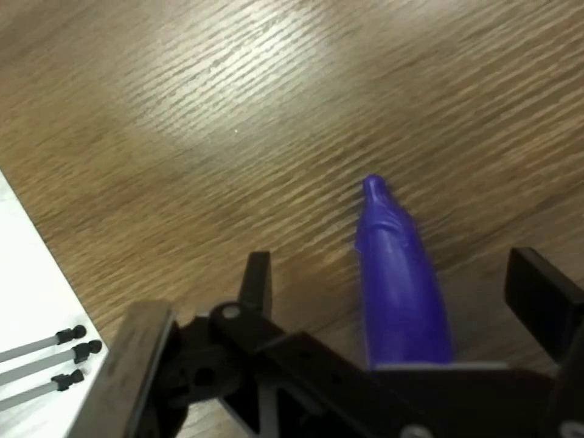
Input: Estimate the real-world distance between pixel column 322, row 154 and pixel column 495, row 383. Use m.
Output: It comes to 0.114 m.
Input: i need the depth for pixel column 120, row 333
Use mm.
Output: Close to 107 mm.
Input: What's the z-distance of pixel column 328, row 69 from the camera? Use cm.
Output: 17.7 cm.
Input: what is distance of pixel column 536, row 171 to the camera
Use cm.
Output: Approximately 17.1 cm.
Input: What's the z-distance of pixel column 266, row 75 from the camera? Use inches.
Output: Close to 7.1 in.
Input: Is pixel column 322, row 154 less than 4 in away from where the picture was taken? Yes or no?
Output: No
